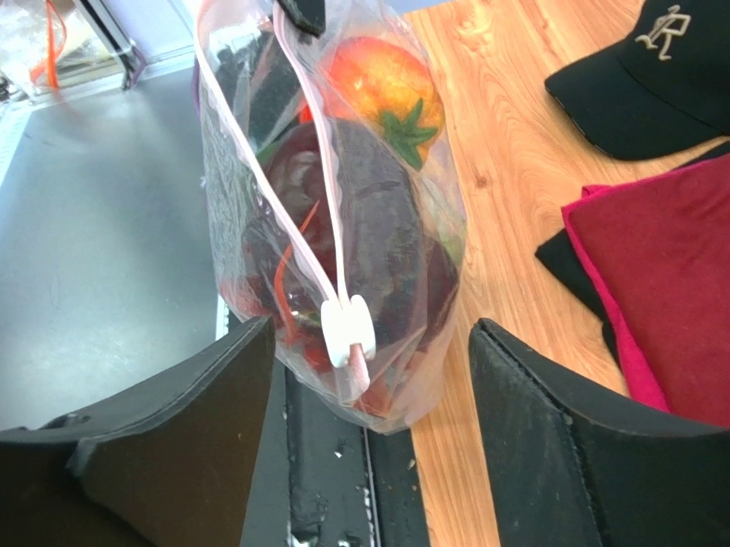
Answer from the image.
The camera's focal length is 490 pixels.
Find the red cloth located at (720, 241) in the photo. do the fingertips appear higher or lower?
lower
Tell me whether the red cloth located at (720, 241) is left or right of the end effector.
right
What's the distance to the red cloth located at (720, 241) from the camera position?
about 37.8cm
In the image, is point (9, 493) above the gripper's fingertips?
no
